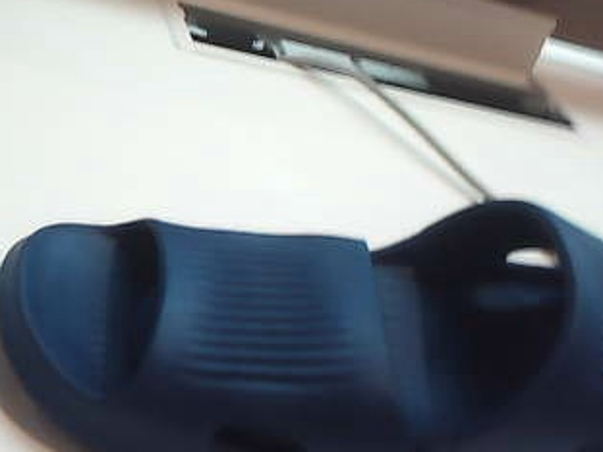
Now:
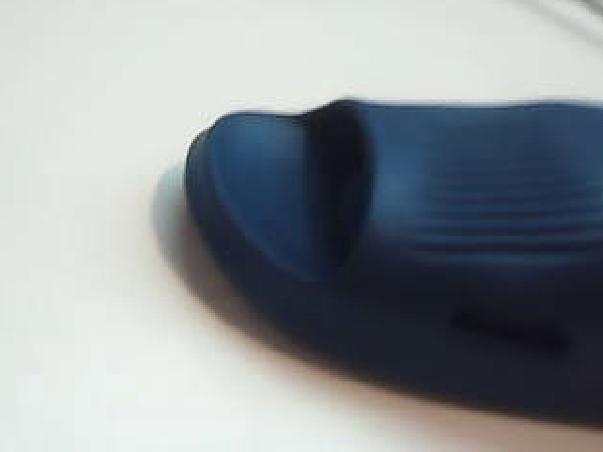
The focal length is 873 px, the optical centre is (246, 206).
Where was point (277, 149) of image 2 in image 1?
[86, 260]
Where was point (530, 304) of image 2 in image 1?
[280, 424]
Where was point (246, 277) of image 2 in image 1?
[41, 390]
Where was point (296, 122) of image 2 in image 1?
[108, 233]
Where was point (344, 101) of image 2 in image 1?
[147, 220]
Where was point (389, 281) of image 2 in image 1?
[164, 402]
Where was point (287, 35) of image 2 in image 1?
[115, 128]
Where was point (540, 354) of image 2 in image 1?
out of view
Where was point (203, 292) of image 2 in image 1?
[4, 399]
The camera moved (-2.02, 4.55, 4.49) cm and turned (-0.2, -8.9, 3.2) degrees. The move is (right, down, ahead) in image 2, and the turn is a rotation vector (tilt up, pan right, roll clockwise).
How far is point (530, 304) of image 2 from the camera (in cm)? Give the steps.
In image 1: (280, 424)
Lens distortion: small
Without the rotation = (280, 424) rotated by (0.2, 8.9, -3.2) degrees = (430, 419)
Shift in y = 419 − 304 = 115 px
Pixels from centre = 419 − 206 = 213 px
Depth = (focal length × move down − pixels from centre × move ahead) / shift = (873 × 4.55 − 213 × 4.49) / 115 = (3972.15 − 956.37) / 115 = 3015.78 / 115 = 26.2 cm
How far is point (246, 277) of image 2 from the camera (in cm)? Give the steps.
In image 1: (41, 390)
Lens distortion: small
Without the rotation = (41, 390) rotated by (0.2, 8.9, -3.2) degrees = (190, 390)
Shift in y = 390 − 277 = 113 px
Pixels from centre = 390 − 206 = 184 px
Depth = (focal length × move down − pixels from centre × move ahead) / shift = (873 × 4.55 − 184 × 4.49) / 113 = (3972.15 − 826.16) / 113 = 3145.99 / 113 = 27.8 cm
